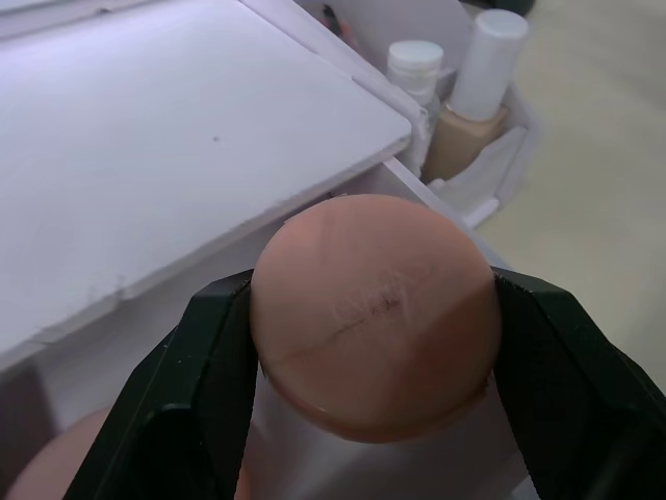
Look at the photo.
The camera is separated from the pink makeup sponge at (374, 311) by 3.2 inches.
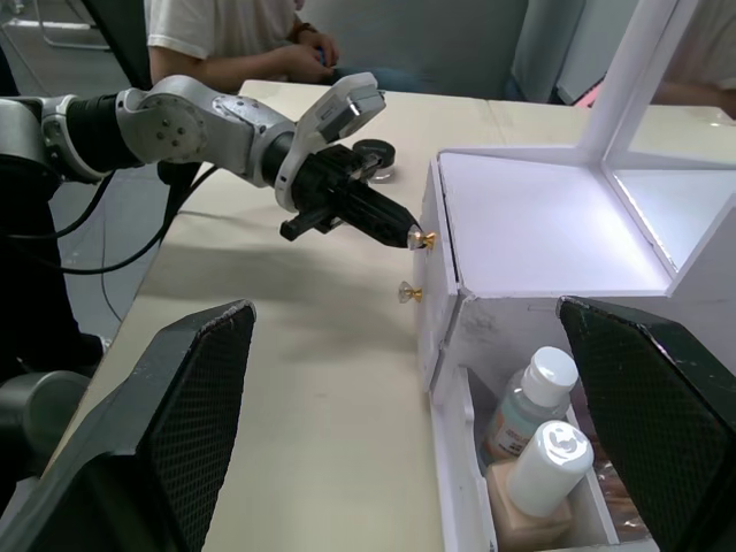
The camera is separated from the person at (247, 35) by 38.1 inches.
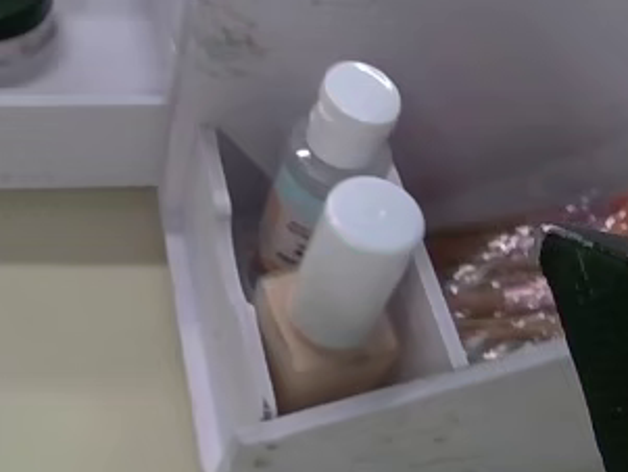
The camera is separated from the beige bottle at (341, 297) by 8.1 inches.
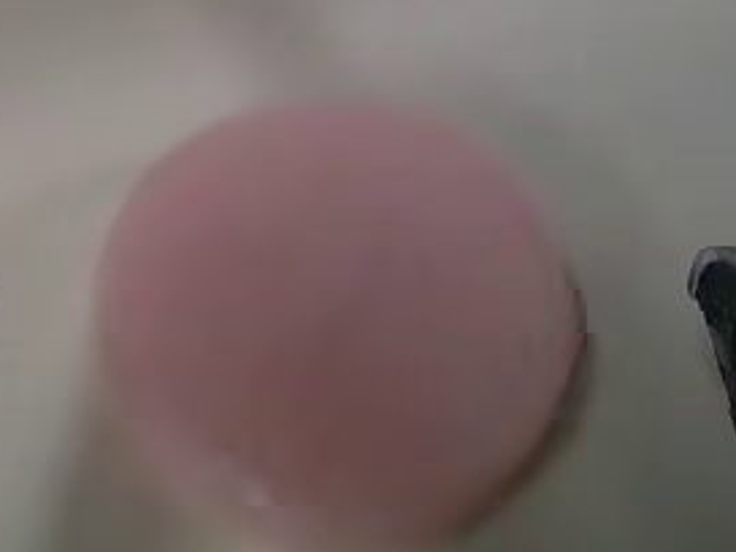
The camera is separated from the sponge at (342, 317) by 4.9 inches.
